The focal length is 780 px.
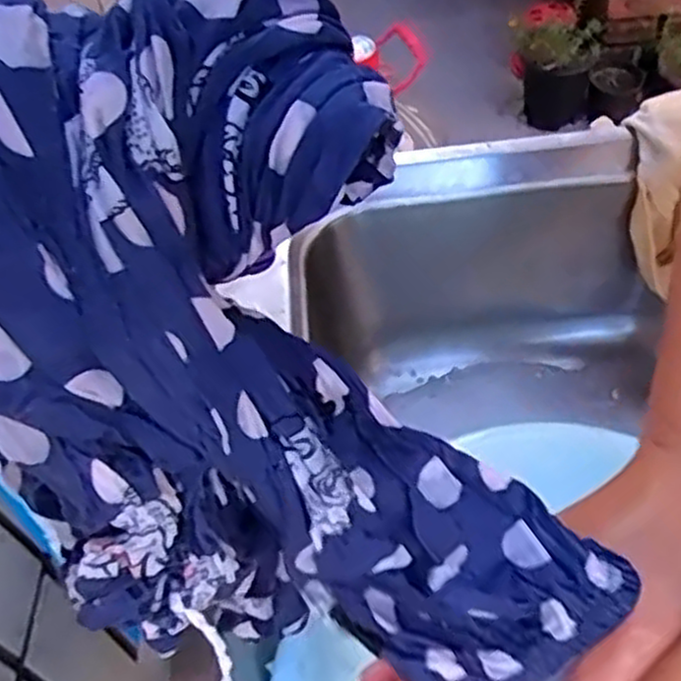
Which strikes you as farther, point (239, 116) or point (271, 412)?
point (271, 412)

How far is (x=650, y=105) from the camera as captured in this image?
1.766ft

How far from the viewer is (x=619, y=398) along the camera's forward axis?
2.137 ft

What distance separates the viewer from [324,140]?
17.1cm

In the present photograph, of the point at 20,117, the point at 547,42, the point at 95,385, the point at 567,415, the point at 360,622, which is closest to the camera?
the point at 20,117

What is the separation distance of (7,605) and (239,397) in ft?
1.33

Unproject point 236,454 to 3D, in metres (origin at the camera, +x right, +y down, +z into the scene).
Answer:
(-0.025, 0.027, 0.199)

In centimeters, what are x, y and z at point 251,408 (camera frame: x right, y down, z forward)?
(-2.1, 1.6, 19.7)

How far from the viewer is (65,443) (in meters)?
0.19

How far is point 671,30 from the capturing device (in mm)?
1481

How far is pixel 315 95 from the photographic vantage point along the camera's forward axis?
175mm

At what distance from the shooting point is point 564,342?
2.155ft

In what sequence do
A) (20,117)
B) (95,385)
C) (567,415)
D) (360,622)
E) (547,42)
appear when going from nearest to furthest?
(20,117) < (95,385) < (360,622) < (567,415) < (547,42)

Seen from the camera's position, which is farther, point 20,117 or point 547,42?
point 547,42

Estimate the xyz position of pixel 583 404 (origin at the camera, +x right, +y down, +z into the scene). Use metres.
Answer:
(0.206, 0.054, 0.654)

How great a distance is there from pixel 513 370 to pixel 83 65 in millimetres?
541

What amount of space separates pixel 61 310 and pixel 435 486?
131 millimetres

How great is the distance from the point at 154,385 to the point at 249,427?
0.03 m

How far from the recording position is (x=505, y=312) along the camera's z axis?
2.136ft

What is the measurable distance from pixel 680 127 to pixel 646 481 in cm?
30.0

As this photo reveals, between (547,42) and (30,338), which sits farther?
(547,42)

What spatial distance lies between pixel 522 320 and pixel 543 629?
397 millimetres

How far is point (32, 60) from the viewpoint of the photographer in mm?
172
